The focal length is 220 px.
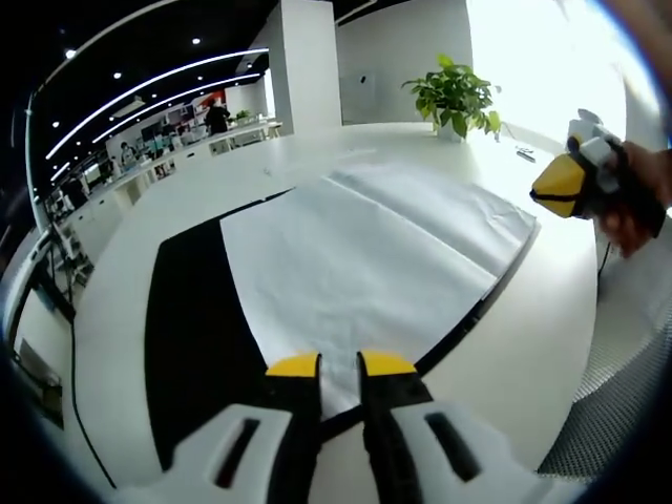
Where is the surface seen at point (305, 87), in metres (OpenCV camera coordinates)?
(-0.420, -2.055, 2.184)

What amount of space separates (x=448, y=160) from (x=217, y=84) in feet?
23.118

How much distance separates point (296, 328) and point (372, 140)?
0.689 metres

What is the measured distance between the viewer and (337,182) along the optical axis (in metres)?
0.328

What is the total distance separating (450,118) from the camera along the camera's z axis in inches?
24.57

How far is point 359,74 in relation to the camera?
2.576 metres

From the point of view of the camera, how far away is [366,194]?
0.285 metres

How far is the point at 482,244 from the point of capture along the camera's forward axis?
7.48 inches

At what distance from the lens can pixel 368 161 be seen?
1.496ft

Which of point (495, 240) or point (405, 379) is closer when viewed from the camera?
point (405, 379)

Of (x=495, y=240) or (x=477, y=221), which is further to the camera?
(x=477, y=221)

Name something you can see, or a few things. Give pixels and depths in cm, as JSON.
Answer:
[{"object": "potted plant", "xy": [454, 100], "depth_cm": 57.7}]

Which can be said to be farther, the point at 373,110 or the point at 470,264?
the point at 373,110

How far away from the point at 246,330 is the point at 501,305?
0.675 ft

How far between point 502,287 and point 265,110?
283.36 inches

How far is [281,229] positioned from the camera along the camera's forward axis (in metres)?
0.249

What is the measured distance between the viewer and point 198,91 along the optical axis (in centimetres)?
410.8

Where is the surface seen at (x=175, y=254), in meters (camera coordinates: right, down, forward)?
(-0.215, 0.003, 0.235)
